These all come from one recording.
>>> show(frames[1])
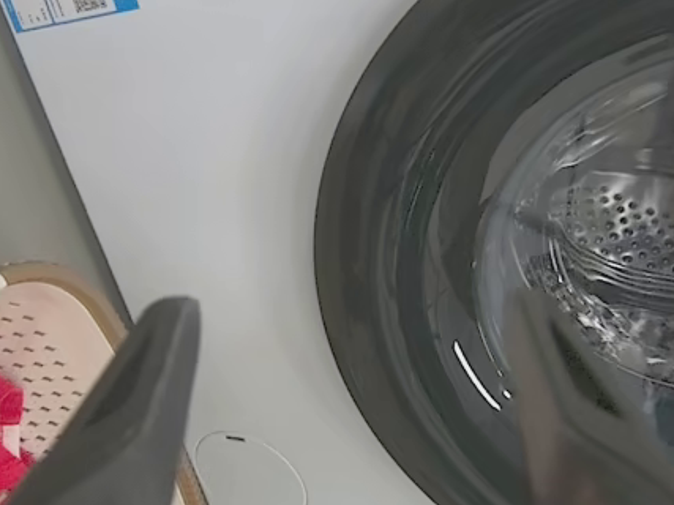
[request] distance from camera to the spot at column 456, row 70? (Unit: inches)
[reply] 12.7
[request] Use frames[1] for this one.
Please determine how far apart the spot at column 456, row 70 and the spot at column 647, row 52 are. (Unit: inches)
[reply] 3.1
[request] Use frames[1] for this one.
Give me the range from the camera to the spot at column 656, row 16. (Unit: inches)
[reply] 11.7
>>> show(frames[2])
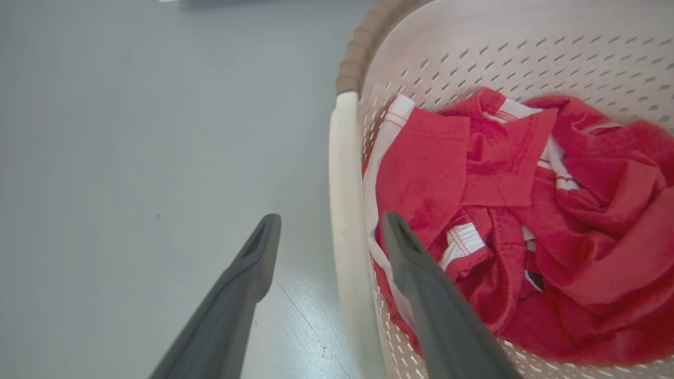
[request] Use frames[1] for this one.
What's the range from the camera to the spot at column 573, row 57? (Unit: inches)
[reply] 12.4
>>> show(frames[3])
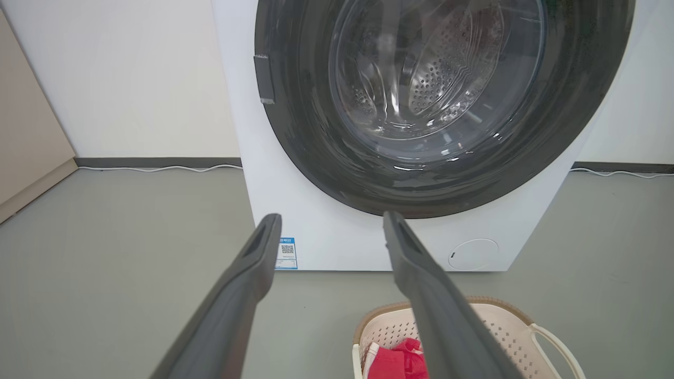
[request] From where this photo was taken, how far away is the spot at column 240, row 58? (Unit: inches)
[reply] 11.0
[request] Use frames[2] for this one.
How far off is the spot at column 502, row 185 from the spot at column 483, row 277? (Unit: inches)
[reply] 2.6
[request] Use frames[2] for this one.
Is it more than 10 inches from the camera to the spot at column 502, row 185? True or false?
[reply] false
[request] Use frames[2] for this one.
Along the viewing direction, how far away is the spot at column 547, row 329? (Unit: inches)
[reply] 6.7
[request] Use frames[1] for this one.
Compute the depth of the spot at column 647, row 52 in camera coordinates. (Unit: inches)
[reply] 12.3
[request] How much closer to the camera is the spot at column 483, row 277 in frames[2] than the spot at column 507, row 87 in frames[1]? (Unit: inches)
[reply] 6.2
